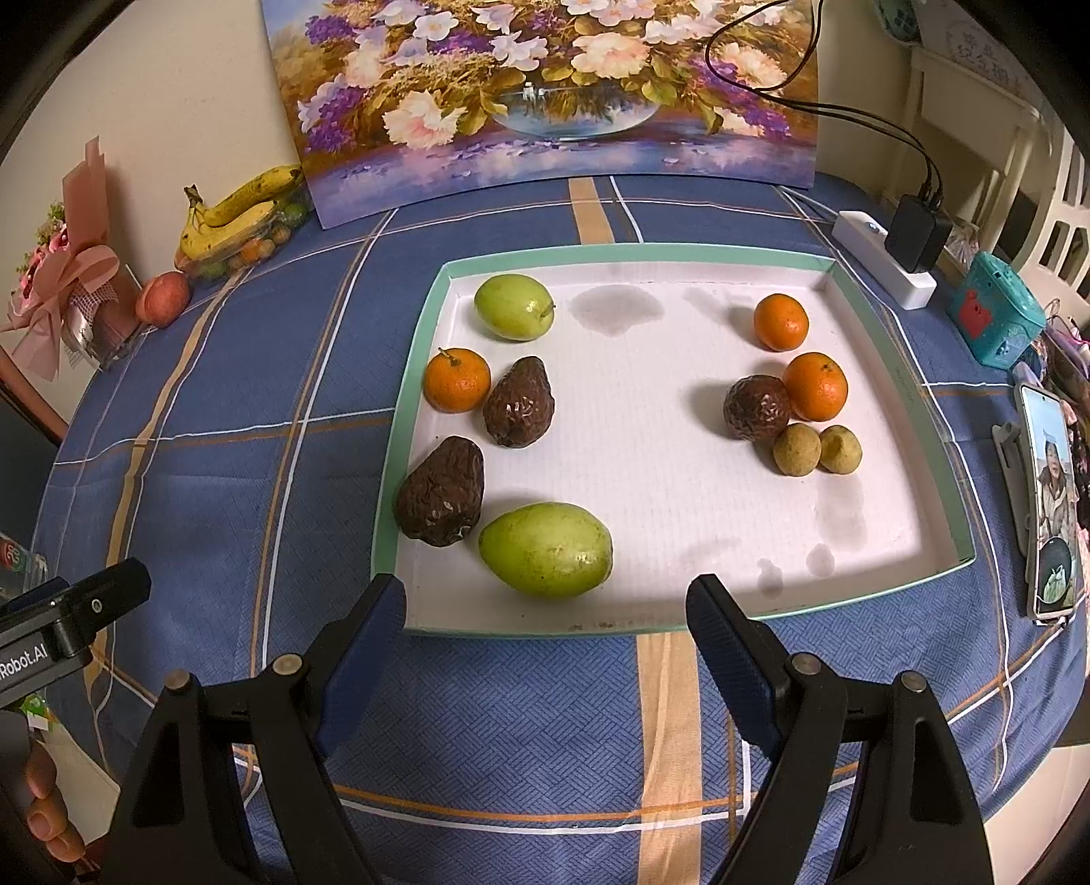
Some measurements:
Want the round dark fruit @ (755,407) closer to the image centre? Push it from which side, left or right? right
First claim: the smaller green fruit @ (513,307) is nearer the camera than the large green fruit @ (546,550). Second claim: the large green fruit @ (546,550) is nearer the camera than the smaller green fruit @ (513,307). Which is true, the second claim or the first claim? the second claim
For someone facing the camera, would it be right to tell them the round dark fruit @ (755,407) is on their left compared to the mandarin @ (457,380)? yes
